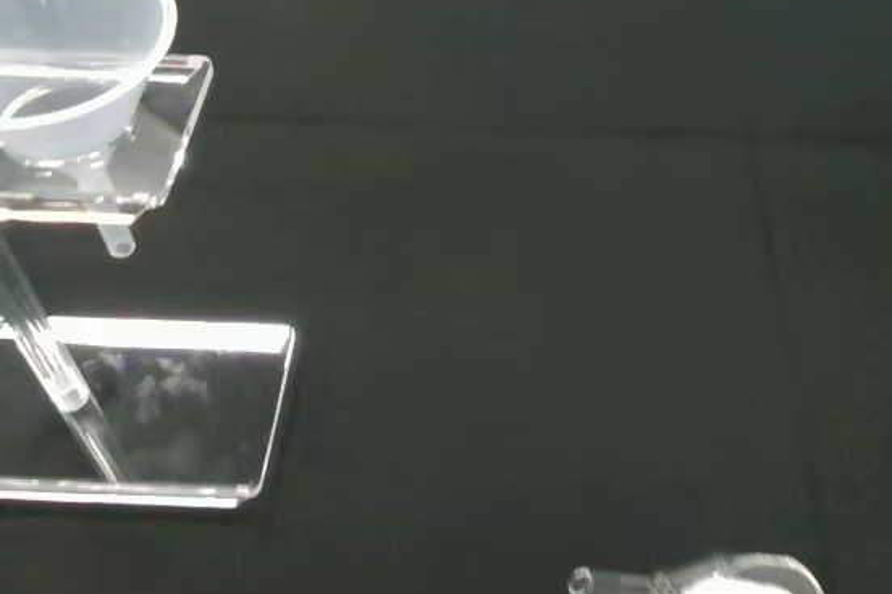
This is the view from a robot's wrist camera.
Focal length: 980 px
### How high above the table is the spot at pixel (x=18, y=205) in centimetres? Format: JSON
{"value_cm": 17.9}

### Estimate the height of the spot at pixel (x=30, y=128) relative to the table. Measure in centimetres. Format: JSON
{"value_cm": 21.0}

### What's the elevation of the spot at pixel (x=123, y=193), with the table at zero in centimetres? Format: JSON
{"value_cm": 18.2}

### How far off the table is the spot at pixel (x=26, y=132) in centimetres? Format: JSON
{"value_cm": 20.7}

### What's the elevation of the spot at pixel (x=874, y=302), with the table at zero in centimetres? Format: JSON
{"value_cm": 0.0}

